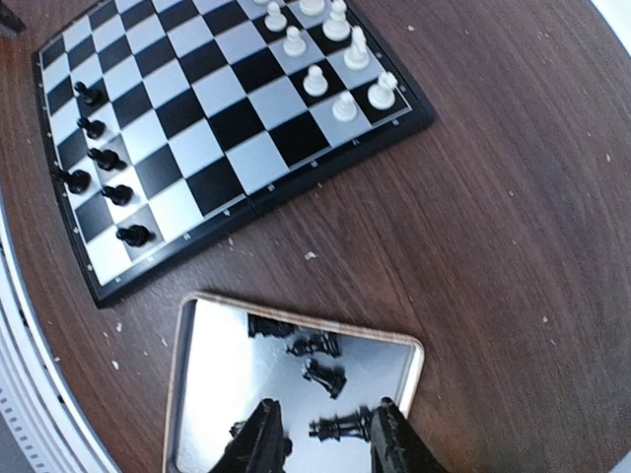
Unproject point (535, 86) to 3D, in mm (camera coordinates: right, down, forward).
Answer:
(194, -133, 238)

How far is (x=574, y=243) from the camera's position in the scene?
229 mm

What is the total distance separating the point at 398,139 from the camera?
0.220 m

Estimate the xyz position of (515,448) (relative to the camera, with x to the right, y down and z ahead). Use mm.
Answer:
(170, 187, 216)

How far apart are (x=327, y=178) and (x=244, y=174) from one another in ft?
0.182

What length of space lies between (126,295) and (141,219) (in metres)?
0.062

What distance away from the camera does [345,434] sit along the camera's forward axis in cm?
20.5

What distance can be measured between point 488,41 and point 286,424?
1.175 ft

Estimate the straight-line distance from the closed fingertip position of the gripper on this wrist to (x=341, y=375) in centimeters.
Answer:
13.4

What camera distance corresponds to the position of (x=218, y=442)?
214 millimetres

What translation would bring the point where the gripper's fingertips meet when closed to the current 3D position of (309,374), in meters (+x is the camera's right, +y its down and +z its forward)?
(-0.009, 0.039, 0.118)

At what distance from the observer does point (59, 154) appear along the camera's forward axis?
21.2cm

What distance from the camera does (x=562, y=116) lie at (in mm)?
237

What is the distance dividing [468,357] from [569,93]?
0.261 metres

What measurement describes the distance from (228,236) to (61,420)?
0.246 m

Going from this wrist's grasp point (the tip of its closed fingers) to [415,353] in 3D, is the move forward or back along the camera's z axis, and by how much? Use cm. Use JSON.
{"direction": "forward", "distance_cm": 11.9}

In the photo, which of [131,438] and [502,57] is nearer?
[131,438]

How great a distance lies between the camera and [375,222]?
22.8 centimetres

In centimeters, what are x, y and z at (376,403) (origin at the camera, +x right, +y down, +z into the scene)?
(4.0, 12.2, 21.8)

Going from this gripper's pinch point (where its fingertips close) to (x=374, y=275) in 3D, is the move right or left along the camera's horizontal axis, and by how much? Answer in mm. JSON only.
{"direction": "right", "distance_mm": 35}

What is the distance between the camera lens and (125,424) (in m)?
0.214

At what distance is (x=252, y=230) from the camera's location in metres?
0.226

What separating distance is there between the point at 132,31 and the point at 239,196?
0.186 metres

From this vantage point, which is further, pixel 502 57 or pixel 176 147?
pixel 502 57
